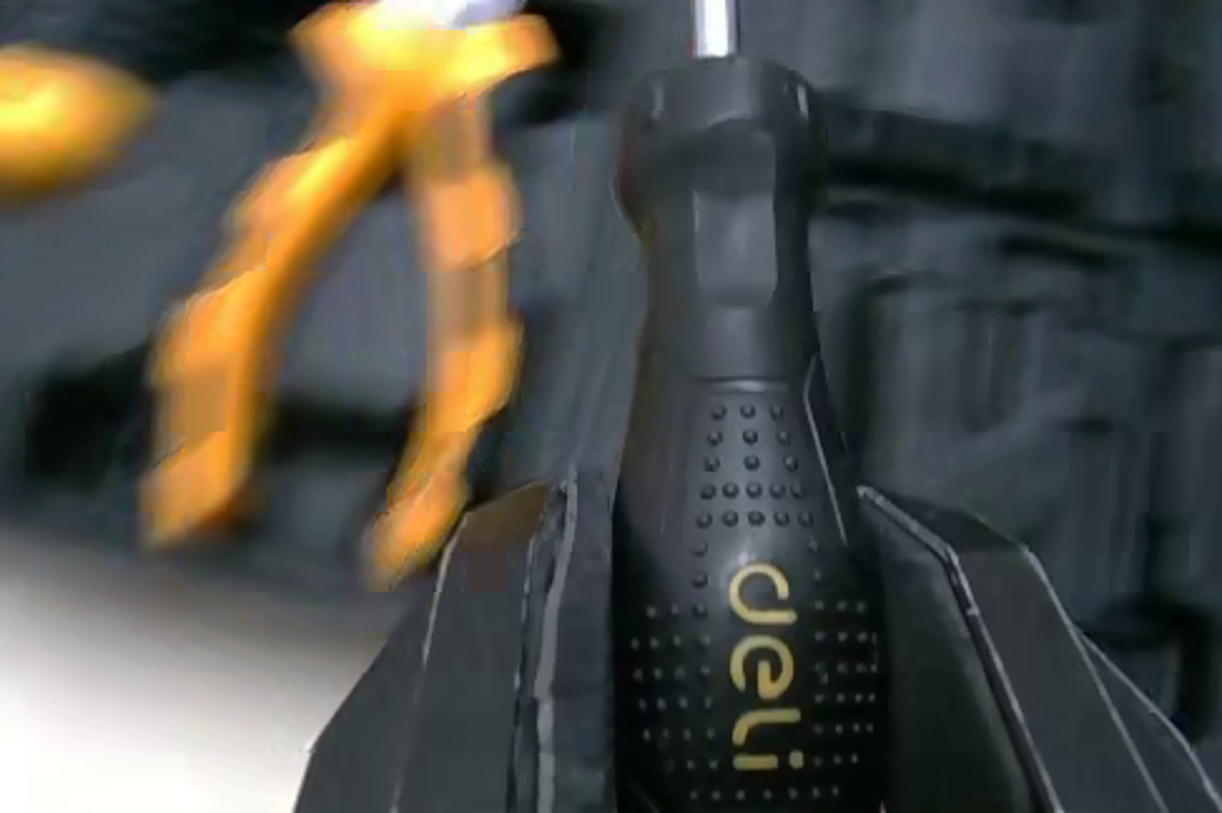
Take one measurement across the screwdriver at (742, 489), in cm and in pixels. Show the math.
Actual span ≈ 2.0 cm
Edge pixels: (617, 493), (855, 487)
Apparent span = √((855 - 617)² + (493 - 487)²) = 238 px
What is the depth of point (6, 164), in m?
0.163
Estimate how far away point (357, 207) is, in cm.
16.1
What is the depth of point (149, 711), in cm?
15.5
